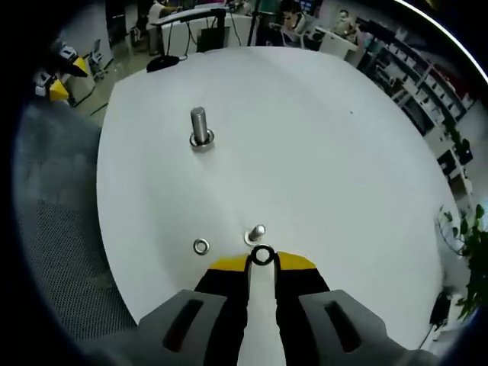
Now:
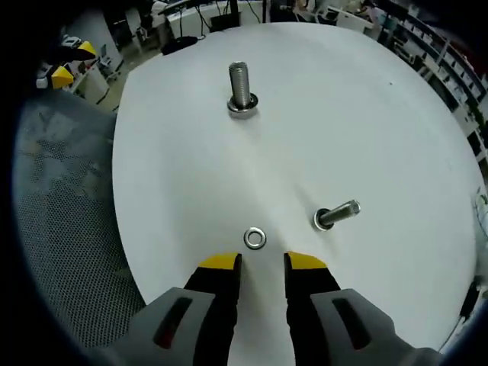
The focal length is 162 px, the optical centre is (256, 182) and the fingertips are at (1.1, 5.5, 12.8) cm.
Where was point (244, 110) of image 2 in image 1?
[202, 145]
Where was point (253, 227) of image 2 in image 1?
[200, 238]
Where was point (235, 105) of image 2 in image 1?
[195, 141]
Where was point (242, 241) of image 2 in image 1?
[192, 248]
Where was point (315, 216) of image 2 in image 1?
[246, 233]
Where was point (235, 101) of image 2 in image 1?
[195, 138]
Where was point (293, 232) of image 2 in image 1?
[230, 244]
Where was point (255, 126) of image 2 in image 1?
[210, 159]
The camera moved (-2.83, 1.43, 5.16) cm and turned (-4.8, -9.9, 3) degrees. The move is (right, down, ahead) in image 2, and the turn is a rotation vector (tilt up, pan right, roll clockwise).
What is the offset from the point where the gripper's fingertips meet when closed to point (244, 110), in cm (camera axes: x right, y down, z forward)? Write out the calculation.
Same point in image 1: (202, 145)
Lens distortion: too large to triangulate
Depth by eye ≈ 17.0 cm
Right of the camera ≈ -1.4 cm
Down from the camera ≈ -8.2 cm
From the fingertips = (right, down, depth) − fingertips = (-1.4, -8.2, 17.0) − (1.1, 5.5, 12.8) = (-2.5, -13.7, 4.2) cm
Would the fingertips close on that exact spot? no
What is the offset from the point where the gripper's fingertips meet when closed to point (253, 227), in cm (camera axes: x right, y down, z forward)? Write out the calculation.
Same point in image 1: (200, 238)
Lens distortion: too large to triangulate
Depth by eye ≈ 13.9 cm
Right of the camera = (x − centre x) × depth / focal length = (253 − 256) × 13.9 / 162 = -0.3 cm
Down from the camera = (y − centre y) × depth / focal length = (227 − 182) × 13.9 / 162 = 3.9 cm
From the fingertips = (right, down, depth) − fingertips = (-0.3, 3.9, 13.9) − (1.1, 5.5, 12.8) = (-1.4, -1.6, 1.1) cm
Would the fingertips close on that exact spot? maybe
